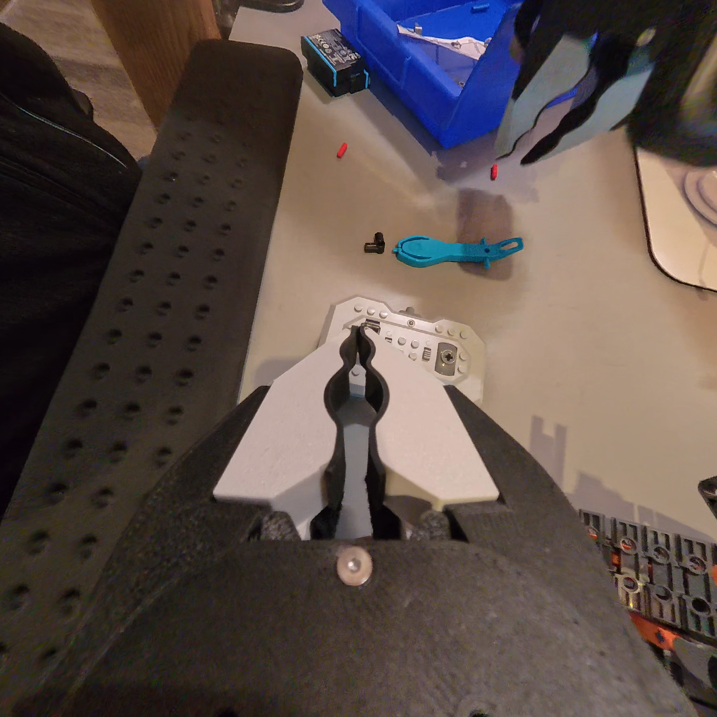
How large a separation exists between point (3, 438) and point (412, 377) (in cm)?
22.8

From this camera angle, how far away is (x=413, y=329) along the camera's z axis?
18.5 cm

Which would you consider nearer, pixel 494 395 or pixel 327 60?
pixel 494 395

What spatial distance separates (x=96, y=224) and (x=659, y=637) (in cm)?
38.0

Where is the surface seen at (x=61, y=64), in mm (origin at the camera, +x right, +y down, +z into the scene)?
(-1322, -1306, 1337)

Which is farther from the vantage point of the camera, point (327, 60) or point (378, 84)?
point (378, 84)

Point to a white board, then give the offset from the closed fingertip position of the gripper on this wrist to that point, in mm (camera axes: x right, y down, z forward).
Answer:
(683, 240), offset (301, -95, 127)

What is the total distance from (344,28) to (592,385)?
408 mm

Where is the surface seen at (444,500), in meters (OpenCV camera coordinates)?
(0.018, 0.030, 0.063)

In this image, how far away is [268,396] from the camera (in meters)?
0.09

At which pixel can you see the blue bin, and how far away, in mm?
[427,77], 245 mm

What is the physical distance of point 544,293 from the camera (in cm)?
24.8

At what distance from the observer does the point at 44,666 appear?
0.13m

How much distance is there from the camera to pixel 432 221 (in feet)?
0.85

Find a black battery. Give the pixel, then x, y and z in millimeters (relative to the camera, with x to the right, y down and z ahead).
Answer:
(337, 66), at (-19, -271, 279)

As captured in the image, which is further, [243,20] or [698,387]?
[243,20]

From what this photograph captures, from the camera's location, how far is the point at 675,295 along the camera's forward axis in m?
0.26

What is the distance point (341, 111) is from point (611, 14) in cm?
21.8

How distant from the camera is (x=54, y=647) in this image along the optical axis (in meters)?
0.13

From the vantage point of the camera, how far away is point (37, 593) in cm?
13.8
